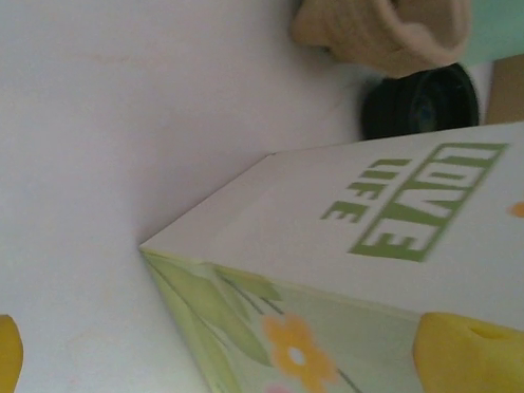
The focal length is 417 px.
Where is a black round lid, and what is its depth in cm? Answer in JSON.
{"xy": [420, 103], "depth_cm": 31.4}
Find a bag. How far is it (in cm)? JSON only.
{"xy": [378, 278], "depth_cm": 11.5}
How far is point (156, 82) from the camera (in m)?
0.224
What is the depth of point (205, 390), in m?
0.236
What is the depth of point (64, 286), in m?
0.194
